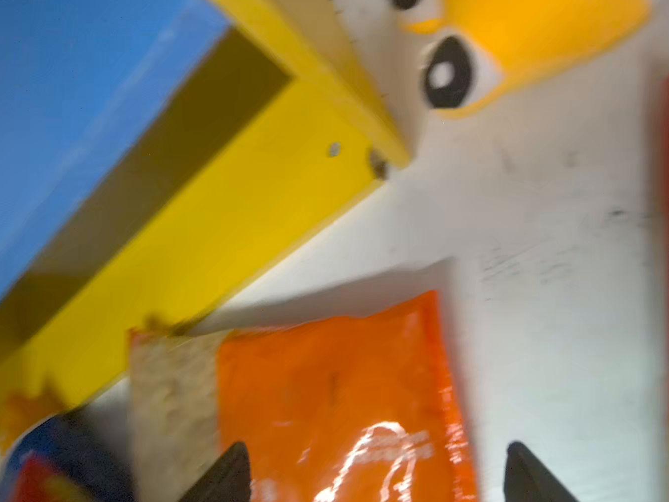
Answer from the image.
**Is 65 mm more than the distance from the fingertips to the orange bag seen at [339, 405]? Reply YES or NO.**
NO

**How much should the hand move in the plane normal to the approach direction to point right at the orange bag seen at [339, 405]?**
20 mm left, then 57 mm down

